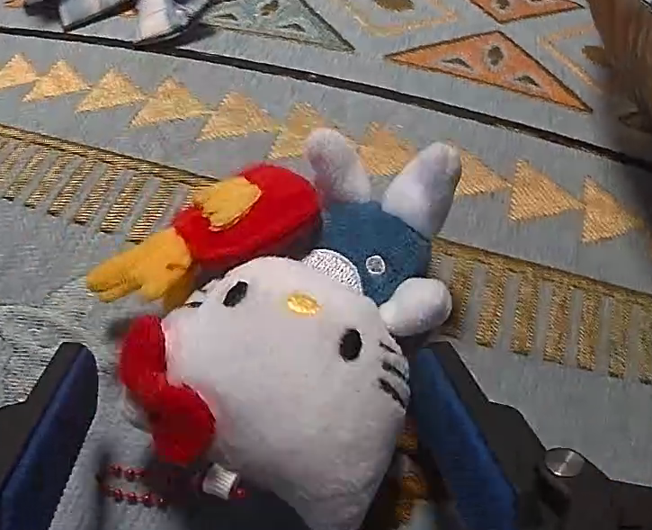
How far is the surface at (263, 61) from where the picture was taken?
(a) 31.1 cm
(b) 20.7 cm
b
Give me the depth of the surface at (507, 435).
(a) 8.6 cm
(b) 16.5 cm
a
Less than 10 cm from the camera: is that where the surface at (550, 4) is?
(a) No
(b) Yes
a
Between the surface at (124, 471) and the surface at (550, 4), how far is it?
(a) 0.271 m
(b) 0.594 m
a
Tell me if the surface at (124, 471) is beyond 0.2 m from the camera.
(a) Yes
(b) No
b
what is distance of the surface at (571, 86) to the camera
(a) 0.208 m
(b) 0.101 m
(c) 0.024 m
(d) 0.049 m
a
